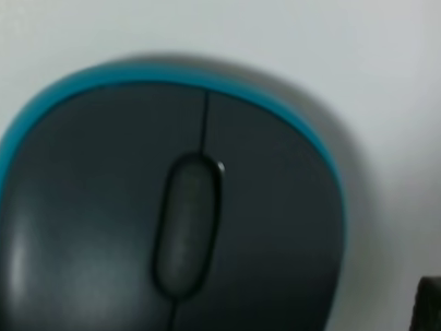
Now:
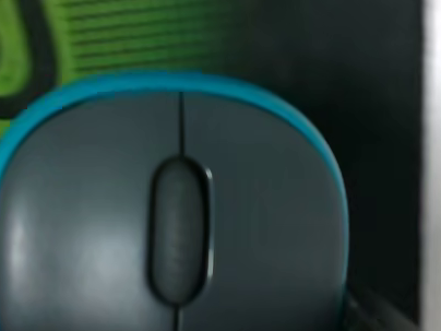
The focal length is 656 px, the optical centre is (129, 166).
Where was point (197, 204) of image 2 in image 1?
moved
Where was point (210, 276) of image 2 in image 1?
moved
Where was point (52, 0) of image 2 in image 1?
out of view
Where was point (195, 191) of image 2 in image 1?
moved
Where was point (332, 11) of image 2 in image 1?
out of view
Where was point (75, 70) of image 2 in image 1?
out of view
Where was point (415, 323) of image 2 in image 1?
on the gripper
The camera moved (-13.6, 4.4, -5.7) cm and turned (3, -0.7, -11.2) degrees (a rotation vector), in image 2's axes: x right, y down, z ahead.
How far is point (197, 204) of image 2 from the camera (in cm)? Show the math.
In image 1: it moved, so can't triangulate
Depth ≈ 11.0 cm
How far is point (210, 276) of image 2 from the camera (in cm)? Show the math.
In image 1: it moved, so can't triangulate
Depth ≈ 11.1 cm
